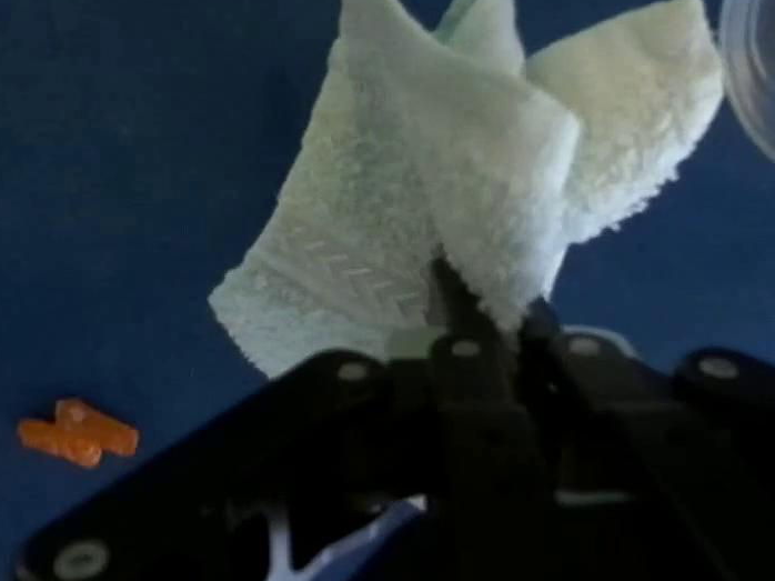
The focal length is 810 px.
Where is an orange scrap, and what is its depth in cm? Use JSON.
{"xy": [81, 420], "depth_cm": 27.9}
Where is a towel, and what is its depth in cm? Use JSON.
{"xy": [486, 150], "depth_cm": 14.3}
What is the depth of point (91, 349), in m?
0.28
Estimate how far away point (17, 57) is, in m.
0.24
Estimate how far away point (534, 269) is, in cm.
14.6
